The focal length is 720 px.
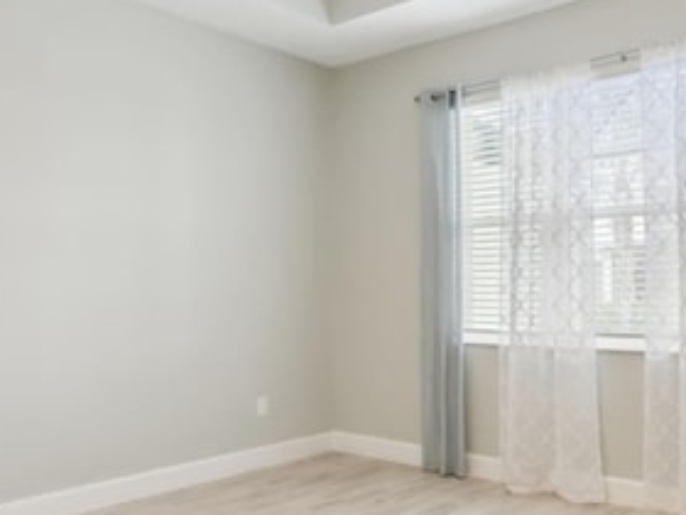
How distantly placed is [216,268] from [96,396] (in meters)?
1.06

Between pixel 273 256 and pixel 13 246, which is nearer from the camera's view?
pixel 13 246

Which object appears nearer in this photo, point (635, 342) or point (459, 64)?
point (635, 342)

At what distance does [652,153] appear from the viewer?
360cm

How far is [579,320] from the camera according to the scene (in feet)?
12.6

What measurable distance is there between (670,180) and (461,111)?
56.8 inches

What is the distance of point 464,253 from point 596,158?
1.03 metres

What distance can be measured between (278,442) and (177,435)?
78cm

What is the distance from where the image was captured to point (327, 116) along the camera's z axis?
17.3 ft

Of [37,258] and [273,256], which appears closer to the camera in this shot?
[37,258]

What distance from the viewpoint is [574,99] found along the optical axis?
395cm

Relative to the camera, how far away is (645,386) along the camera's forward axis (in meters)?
3.55

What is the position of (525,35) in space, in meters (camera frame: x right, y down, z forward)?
(1.08, -1.29, 4.23)

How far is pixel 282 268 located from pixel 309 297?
32cm

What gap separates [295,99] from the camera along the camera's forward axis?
16.5 ft

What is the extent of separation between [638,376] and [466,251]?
133 cm

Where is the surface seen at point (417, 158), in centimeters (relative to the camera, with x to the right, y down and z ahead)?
(50, -64, 475)

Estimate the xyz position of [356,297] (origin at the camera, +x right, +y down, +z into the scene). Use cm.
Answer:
(11, 30, 508)

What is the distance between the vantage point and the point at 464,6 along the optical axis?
13.4 feet

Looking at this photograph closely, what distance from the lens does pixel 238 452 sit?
4.53 metres

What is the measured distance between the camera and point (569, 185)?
394cm
